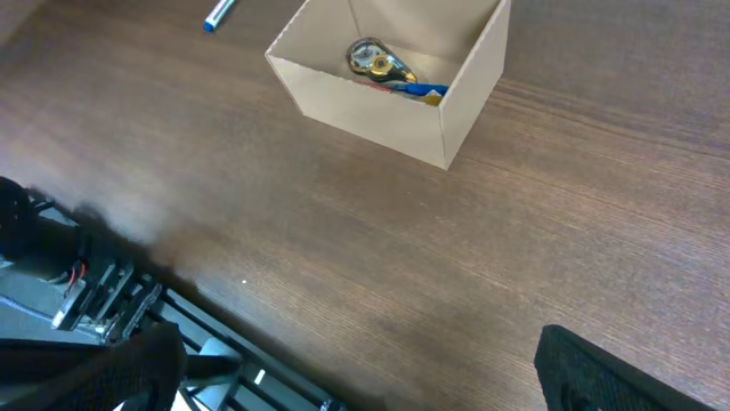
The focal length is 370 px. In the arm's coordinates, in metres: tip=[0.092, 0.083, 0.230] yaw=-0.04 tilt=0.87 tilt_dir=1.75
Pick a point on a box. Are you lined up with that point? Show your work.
Box: at (388, 80)
Where the gripper would land if lowered vertically: (434, 358)
Gap right in the picture ≈ -0.032 m
Gap up in the picture ≈ 0.301 m
Picture right, in the arm's axes = (cos(yaw), sin(yaw)) = (cos(-0.04), sin(-0.04)) = (0.999, -0.040)
Picture up, in the arm's axes = (-sin(yaw), cos(yaw)) = (0.040, 0.999)
Move = gap right × picture right + gap up × picture up = -0.032 × (0.999, -0.040) + 0.301 × (0.040, 0.999) = (-0.020, 0.302) m
Target = tip + move = (0.092, 0.083) + (-0.020, 0.302) = (0.072, 0.385) m
Distance to move = √((-0.020)² + 0.302²) = 0.303 m
Lined up (within 0.02 m)? 0.303 ≥ 0.02, so no
